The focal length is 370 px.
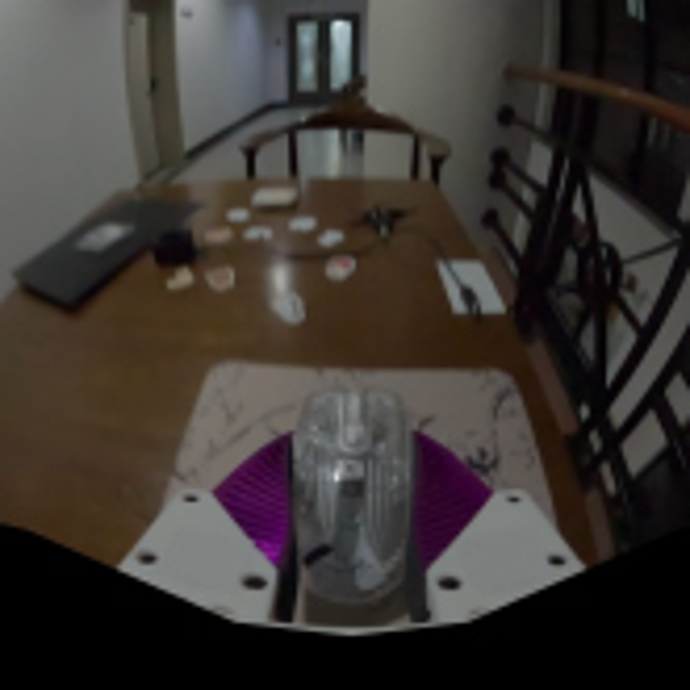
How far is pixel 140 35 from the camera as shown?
1973mm

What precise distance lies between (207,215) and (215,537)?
558 millimetres

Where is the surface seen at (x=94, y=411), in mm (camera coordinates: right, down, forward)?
(-221, 66, 263)

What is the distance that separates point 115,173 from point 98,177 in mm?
228

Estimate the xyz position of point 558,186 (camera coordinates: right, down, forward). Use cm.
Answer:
(66.6, -47.6, 91.7)

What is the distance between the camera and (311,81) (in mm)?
5372

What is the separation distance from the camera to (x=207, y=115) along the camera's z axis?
355.9 cm

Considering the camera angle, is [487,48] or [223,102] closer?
[487,48]

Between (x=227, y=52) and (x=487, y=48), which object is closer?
(x=487, y=48)

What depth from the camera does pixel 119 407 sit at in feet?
0.886

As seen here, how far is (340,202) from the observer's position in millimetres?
573

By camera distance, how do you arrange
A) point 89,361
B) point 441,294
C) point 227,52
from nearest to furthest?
point 89,361, point 441,294, point 227,52

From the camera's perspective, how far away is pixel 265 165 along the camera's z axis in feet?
10.202

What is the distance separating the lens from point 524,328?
1.222m

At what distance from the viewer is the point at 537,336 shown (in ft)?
4.064

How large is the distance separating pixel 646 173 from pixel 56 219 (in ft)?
17.828

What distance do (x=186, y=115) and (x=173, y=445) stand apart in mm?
4118

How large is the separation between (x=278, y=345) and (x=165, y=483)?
0.161m

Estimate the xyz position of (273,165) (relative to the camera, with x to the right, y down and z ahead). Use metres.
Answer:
(-0.684, -1.680, 3.116)

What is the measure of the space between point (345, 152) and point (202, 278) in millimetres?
3720

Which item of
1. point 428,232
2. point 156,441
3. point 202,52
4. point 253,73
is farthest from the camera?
point 253,73

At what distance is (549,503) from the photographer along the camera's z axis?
8.32 inches

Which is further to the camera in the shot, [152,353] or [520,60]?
[520,60]
